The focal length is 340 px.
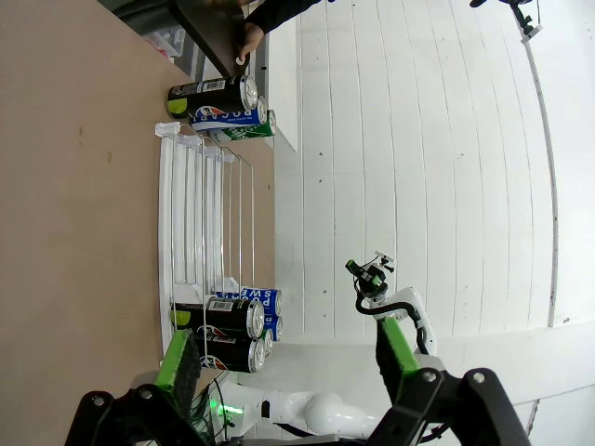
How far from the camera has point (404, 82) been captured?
207.4 centimetres

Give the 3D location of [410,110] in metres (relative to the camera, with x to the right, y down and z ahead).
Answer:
(0.766, -0.776, 2.073)

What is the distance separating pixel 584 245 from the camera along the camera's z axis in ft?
5.87

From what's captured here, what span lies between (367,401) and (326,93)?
2.10 meters

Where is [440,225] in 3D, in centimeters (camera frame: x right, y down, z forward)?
(92.5, -0.7, 202.7)

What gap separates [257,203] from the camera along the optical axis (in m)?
0.96

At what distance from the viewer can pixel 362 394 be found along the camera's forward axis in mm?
2013

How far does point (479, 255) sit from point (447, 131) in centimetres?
83.9

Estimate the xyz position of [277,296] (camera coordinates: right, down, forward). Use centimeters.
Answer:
(-3.3, 12.9, 61.0)

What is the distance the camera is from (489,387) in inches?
3.33

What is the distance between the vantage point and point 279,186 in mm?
2211

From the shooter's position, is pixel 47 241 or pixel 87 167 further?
pixel 87 167

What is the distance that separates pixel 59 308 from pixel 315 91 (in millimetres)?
2186

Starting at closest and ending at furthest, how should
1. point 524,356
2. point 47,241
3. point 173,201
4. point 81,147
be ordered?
point 47,241, point 81,147, point 173,201, point 524,356

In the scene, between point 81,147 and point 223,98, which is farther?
point 223,98

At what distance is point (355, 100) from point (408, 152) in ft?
1.63

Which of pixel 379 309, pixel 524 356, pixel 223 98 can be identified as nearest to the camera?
pixel 223 98

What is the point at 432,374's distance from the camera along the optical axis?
0.313 ft

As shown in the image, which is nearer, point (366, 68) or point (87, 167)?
point (87, 167)

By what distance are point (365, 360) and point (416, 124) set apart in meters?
1.58

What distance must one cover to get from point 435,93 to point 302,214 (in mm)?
1234

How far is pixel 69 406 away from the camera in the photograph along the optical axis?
0.27 metres

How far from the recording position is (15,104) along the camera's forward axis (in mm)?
215
